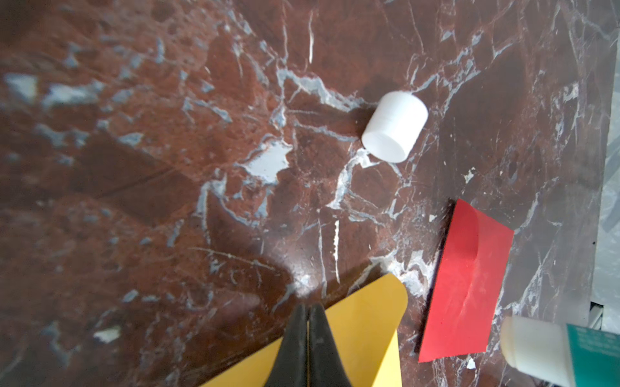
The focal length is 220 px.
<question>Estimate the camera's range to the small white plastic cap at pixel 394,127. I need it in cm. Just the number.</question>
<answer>9.6</answer>
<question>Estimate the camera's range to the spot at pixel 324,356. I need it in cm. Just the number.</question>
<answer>6.6</answer>
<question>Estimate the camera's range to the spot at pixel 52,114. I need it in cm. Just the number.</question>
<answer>6.2</answer>
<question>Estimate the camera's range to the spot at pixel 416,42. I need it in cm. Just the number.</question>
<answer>12.7</answer>
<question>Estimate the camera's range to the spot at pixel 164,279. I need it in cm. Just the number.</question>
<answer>7.8</answer>
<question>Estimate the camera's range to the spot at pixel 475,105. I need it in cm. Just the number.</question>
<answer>16.2</answer>
